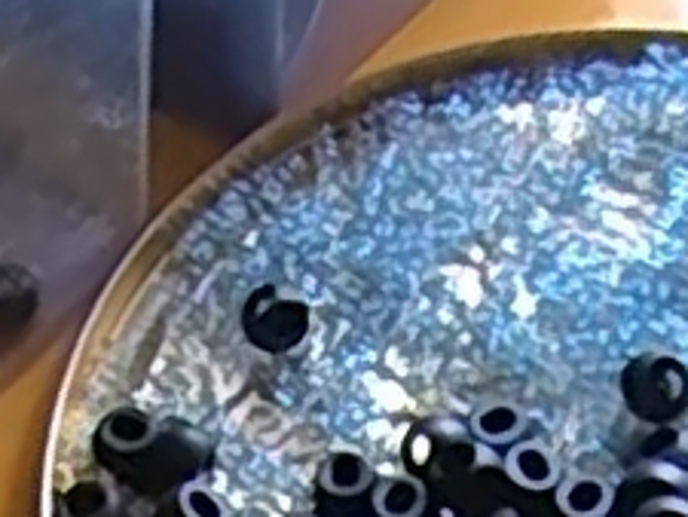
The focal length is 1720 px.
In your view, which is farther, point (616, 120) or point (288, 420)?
point (616, 120)

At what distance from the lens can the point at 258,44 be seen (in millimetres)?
481

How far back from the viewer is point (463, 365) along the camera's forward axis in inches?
17.51

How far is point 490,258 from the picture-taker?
1.536 feet

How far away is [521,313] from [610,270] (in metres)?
0.03

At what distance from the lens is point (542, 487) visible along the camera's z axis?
0.41 m

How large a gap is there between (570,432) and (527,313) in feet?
0.13

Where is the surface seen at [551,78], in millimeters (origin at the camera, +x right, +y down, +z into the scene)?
(61, -53, 510)

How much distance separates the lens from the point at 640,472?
0.41m

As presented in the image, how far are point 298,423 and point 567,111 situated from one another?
129mm

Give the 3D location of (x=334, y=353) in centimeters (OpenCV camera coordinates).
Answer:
(-0.2, 2.5, 44.9)

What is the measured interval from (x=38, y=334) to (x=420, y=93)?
0.14m

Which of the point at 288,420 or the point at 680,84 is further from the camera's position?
the point at 680,84

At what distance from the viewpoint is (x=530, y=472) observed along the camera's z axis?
41.6 centimetres

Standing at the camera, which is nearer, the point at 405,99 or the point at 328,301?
the point at 328,301

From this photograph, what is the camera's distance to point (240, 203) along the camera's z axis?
48.6 cm

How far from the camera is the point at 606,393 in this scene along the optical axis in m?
0.43

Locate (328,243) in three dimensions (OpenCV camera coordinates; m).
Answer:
(-0.004, -0.004, 0.471)

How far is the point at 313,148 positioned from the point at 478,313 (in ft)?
0.26

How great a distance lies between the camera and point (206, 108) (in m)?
0.50

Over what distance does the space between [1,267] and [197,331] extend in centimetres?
5.7
